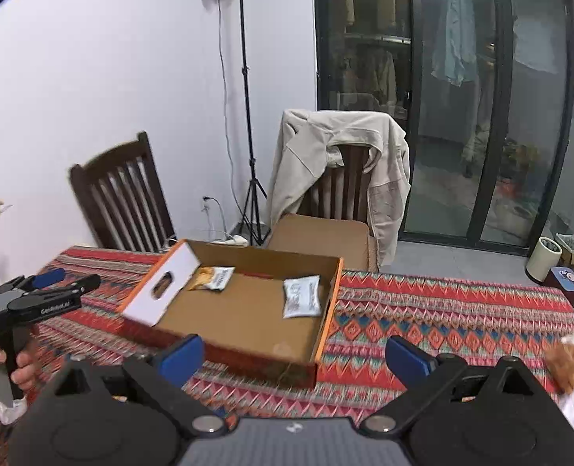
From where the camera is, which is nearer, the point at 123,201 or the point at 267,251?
the point at 267,251

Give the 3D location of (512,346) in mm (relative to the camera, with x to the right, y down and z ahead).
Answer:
(391, 183, 367)

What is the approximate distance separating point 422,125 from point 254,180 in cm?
112.6

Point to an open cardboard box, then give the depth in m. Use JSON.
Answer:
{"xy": [251, 319], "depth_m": 0.476}

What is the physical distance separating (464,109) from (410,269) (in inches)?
43.54

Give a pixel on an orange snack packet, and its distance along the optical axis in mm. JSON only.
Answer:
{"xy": [212, 278], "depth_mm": 553}

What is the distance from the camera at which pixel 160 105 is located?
43.74 inches

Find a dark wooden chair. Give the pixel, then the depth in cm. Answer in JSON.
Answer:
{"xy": [121, 196], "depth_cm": 94.6}

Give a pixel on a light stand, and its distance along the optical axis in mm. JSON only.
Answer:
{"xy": [251, 141], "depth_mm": 1669}

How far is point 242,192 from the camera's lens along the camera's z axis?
6.134 ft

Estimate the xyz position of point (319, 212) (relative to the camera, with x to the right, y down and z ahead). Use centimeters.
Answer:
(13.8, -9.0, 125.5)

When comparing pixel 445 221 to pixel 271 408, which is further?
pixel 445 221

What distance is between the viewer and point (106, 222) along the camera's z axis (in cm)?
85.9

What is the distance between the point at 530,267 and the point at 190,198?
2.238m

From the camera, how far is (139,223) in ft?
3.428

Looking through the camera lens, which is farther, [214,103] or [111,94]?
[214,103]

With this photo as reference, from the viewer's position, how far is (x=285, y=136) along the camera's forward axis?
3.668ft

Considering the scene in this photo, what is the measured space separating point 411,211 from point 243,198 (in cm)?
115.6

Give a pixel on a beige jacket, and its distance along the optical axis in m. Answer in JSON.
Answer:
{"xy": [313, 151], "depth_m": 1.102}

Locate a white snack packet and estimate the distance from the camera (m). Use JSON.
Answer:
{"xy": [301, 296], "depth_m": 0.498}

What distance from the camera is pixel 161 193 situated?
1156 mm

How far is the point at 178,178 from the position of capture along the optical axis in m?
1.320

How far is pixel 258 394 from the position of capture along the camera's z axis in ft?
1.159
